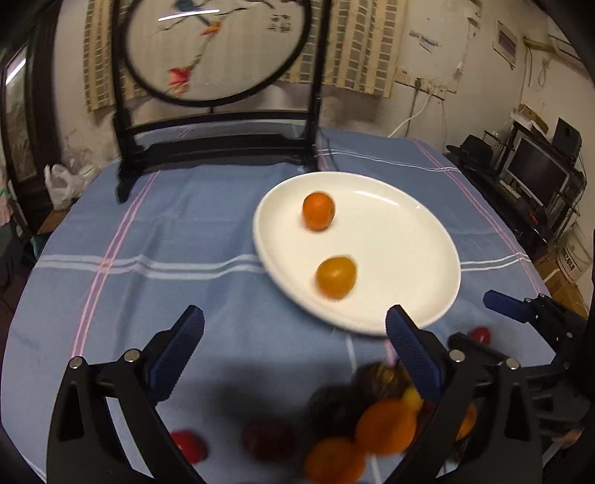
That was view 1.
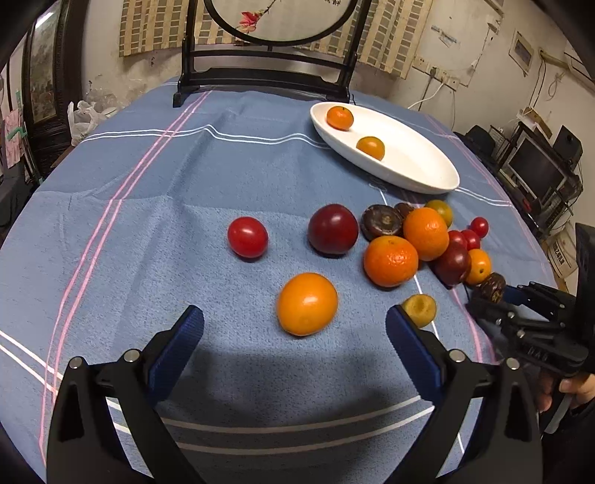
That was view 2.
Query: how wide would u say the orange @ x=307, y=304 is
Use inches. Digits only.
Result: 1.5
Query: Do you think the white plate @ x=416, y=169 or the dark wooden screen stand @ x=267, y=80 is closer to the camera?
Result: white plate
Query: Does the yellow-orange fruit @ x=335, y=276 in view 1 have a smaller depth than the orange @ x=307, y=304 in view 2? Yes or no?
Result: No.
